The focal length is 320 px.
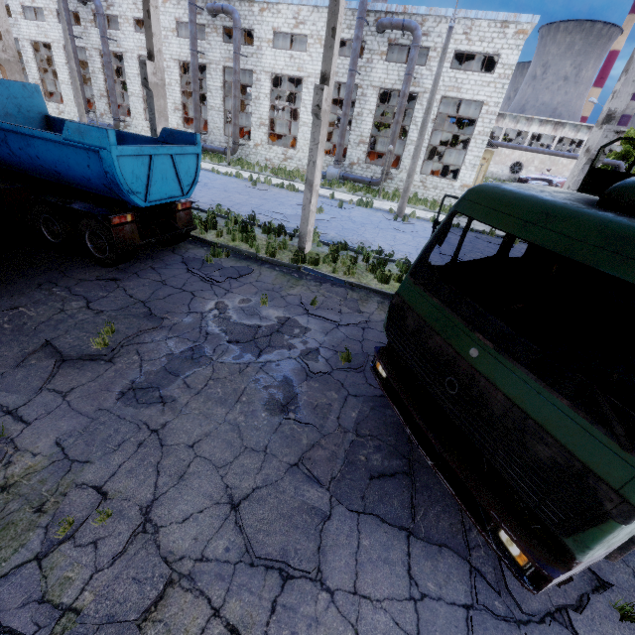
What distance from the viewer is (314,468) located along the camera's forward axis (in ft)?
13.9

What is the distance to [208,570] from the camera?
3207 mm

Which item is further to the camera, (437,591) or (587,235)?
(437,591)

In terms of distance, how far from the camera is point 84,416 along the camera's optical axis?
449 cm

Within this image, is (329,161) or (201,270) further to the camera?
(329,161)

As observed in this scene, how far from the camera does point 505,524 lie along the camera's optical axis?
2701 mm

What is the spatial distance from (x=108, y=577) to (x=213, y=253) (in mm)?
8157

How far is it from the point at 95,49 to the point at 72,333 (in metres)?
38.5

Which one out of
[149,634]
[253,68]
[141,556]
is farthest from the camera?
[253,68]

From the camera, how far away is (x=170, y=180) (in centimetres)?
816

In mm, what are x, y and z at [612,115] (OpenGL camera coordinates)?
(6693, 4578, -7199)

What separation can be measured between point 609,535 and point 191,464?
4114mm

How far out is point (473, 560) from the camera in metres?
3.61

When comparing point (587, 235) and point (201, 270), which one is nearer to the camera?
point (587, 235)

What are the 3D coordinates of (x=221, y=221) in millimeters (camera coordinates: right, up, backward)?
(-3934, 3934, -13047)

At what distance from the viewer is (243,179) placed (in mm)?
21859

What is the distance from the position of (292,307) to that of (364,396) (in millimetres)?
3207

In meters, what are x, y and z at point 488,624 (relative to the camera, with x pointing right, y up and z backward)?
(1.69, -3.03, -3.13)

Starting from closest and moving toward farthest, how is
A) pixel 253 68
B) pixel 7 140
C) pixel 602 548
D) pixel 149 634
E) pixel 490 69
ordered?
pixel 602 548 < pixel 149 634 < pixel 7 140 < pixel 253 68 < pixel 490 69

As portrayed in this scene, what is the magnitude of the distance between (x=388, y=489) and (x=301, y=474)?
1157 mm

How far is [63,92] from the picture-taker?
108ft

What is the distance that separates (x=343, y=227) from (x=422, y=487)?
12570 mm

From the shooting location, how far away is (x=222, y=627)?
2.87m
